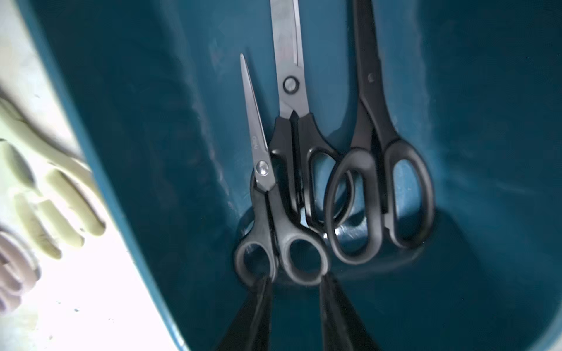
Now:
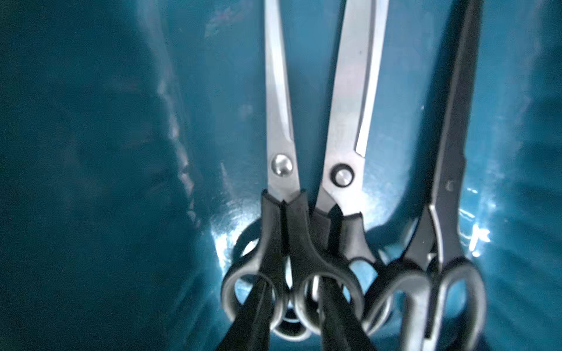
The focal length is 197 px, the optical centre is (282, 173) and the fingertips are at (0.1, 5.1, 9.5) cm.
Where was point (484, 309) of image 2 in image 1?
[431, 178]
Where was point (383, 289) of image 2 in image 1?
[338, 166]
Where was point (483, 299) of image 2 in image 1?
[425, 170]
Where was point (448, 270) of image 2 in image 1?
[390, 145]
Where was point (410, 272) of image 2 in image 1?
[356, 150]
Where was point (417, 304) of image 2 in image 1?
[369, 179]
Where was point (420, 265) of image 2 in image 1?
[365, 147]
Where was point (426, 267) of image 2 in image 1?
[371, 149]
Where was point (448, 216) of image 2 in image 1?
[377, 104]
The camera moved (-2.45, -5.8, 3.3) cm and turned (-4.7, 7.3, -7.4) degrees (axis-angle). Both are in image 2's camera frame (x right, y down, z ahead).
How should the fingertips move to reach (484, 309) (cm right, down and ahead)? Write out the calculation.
In image 1: (431, 178)
Lens distortion: small
Without the rotation = (431, 178) rotated by (4.7, -7.3, 7.4) degrees = (394, 178)
Disparity in y = 178 - 309 = -131 px
Pixels from centre = 178 - 173 = 5 px
Depth = (focal length * move down - pixels from centre * move ahead) / disparity = (197 * (-5.8) - 5 * 3.3) / (-131) = (-1142.6 - 16.5) / (-131) = -1159.1 / (-131) = 8.8 cm
Right of the camera: about 9.0 cm
Down from the camera: about 5.7 cm
Offset = (right, down, depth) - fingertips = (9.0, 5.7, 8.8) - (0.1, 5.1, 9.5) = (8.9, 0.6, -0.7) cm
Between the fingers? no
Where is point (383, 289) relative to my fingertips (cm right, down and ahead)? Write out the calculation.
In image 1: (338, 166)
Lens distortion: small
Without the rotation = (338, 166) rotated by (4.7, -7.3, 7.4) degrees = (313, 156)
Disparity in y = 156 - 289 = -133 px
Pixels from centre = 156 - 173 = -17 px
Depth = (focal length * move down - pixels from centre * move ahead) / disparity = (197 * (-5.8) - (-17) * 3.3) / (-133) = (-1142.6 - (-56.1)) / (-133) = -1086.5 / (-133) = 8.2 cm
Right of the camera: about 4.2 cm
Down from the camera: about 4.5 cm
Offset = (right, down, depth) - fingertips = (4.2, 4.5, 8.2) - (0.1, 5.1, 9.5) = (4.1, -0.6, -1.3) cm
Between the fingers? maybe
